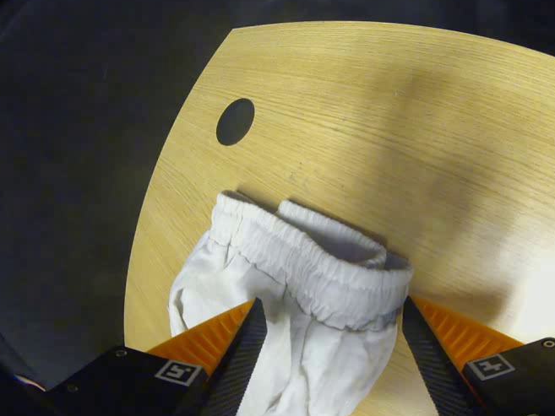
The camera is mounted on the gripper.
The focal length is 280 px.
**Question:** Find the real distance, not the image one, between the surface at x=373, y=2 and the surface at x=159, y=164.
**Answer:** Around 478 millimeters

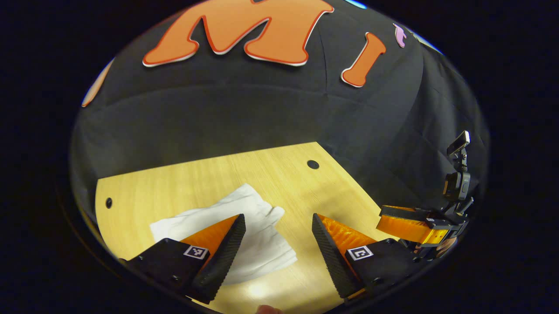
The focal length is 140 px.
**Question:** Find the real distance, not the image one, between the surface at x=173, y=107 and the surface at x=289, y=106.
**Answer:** Around 351 millimeters

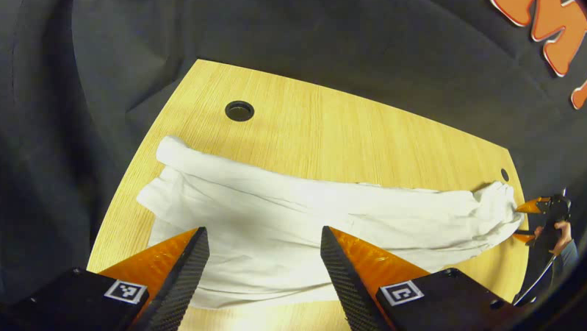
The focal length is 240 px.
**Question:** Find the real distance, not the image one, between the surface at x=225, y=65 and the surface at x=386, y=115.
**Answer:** Around 407 millimeters

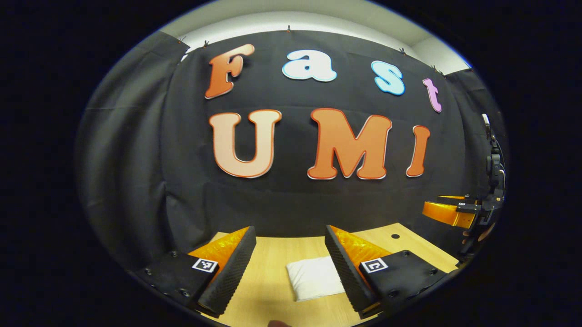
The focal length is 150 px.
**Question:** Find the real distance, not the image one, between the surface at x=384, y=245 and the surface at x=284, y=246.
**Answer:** Around 440 millimeters

